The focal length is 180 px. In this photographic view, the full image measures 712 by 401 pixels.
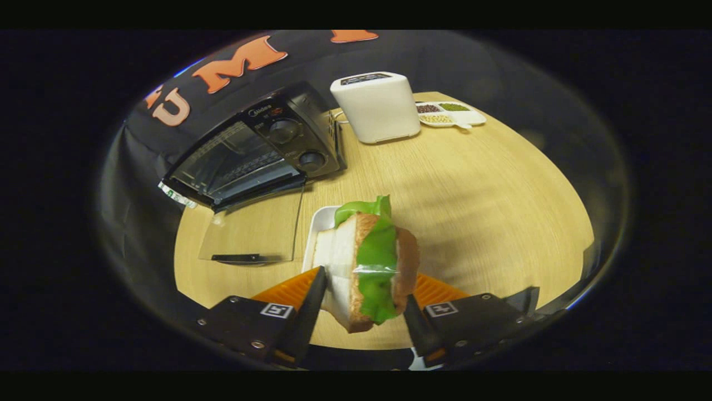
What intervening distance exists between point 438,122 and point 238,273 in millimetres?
496

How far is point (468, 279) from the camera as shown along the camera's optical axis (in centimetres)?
15.6

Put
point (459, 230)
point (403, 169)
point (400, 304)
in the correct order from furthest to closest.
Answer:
point (403, 169) → point (459, 230) → point (400, 304)

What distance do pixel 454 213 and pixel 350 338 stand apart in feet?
0.701

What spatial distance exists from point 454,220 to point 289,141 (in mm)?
229

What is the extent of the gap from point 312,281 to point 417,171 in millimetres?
214

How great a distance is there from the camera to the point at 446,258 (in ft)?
0.580

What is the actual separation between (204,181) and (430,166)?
0.483 m

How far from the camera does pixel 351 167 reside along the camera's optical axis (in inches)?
11.59

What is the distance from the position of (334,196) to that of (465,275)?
21.8 centimetres

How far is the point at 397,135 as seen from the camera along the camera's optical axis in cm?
29.3

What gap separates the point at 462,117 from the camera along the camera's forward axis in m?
0.285

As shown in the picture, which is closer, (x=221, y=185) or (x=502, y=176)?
(x=502, y=176)

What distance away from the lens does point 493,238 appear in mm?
167

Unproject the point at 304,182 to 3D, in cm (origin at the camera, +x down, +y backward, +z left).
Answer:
(-4.6, -28.3, 9.0)

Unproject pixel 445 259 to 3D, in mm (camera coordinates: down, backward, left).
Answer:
(65, -176, -94)

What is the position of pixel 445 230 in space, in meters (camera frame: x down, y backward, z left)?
(0.030, -0.194, -0.099)

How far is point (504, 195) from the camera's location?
18.7 cm

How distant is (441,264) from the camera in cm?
17.6

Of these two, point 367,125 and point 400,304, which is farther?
point 367,125

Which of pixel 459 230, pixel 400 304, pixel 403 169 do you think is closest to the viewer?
pixel 400 304

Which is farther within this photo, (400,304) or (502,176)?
(502,176)

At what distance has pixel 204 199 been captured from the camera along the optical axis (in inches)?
12.39
